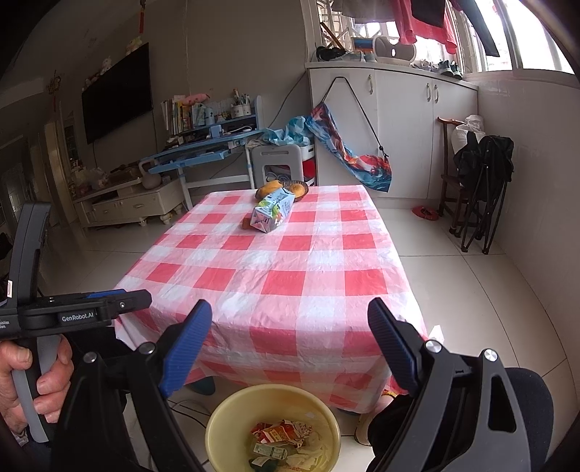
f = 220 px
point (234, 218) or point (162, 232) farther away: point (162, 232)
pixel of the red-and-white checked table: (283, 269)
